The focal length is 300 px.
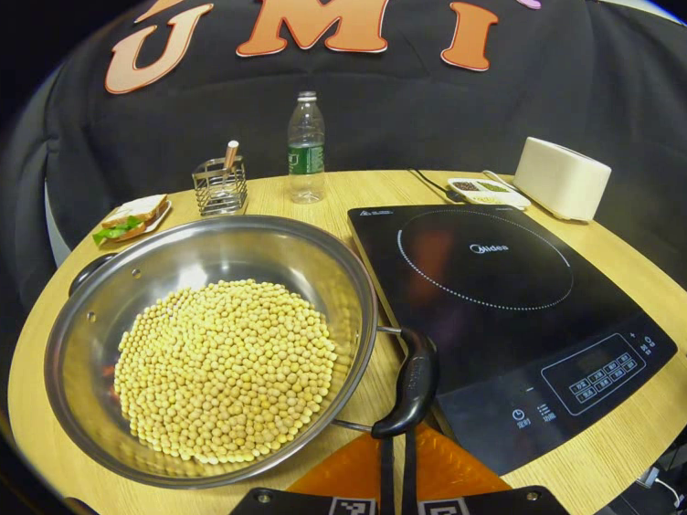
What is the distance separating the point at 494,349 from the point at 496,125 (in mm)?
823

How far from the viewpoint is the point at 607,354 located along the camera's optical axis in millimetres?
156

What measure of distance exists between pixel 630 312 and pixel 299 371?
34.0 cm

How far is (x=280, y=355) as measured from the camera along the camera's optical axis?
0.713 feet

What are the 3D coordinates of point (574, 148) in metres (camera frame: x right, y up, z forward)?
(0.801, 0.493, 0.747)

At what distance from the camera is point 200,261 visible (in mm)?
293

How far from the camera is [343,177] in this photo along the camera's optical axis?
0.67m

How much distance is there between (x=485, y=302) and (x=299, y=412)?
7.01 inches

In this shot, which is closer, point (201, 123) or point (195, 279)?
point (195, 279)

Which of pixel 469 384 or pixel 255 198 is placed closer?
pixel 469 384

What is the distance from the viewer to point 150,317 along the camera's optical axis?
0.24 m

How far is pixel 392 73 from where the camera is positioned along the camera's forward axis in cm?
60.0

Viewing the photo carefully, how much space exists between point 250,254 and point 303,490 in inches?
10.22

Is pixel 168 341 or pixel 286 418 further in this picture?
pixel 168 341

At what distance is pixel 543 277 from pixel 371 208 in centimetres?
23.2

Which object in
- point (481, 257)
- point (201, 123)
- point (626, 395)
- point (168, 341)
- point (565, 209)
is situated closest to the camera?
point (626, 395)

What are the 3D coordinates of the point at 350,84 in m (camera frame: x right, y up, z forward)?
(-0.007, 0.494, 0.614)

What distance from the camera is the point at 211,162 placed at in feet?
1.55

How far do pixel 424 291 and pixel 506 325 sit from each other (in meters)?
0.08

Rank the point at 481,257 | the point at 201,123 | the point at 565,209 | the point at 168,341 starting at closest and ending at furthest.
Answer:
the point at 168,341
the point at 481,257
the point at 565,209
the point at 201,123

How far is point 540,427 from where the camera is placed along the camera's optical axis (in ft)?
0.40

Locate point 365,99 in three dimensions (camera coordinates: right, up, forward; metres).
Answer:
(0.036, 0.460, 0.648)

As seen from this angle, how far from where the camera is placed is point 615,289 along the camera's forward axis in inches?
8.80
